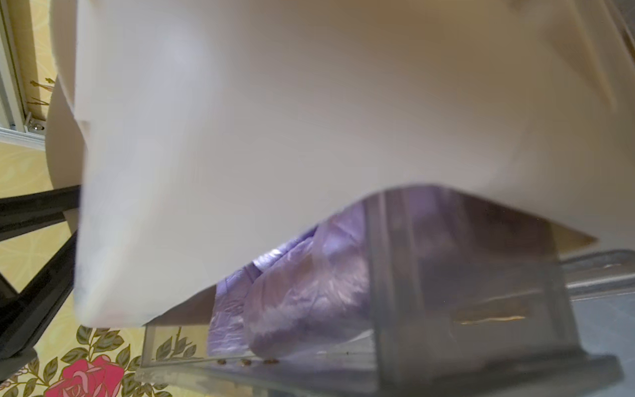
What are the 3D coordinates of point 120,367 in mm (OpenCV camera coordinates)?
(-372, 299, 667)

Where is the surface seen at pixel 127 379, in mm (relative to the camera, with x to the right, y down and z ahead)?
(-360, 321, 669)

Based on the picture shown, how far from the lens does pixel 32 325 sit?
15.6 cm

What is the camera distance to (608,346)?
190mm

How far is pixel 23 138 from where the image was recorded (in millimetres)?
649

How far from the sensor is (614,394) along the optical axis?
0.184 meters

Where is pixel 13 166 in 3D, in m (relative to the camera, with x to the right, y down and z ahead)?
(-0.547, -0.055, 0.647)

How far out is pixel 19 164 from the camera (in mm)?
651

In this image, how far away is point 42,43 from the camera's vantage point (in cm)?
48.2

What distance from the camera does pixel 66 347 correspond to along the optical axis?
0.634 meters

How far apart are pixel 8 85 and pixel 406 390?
2.229 feet

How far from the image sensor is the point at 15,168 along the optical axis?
2.125 feet

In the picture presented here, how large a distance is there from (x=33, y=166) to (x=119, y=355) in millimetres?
367

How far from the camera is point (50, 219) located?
0.567 feet
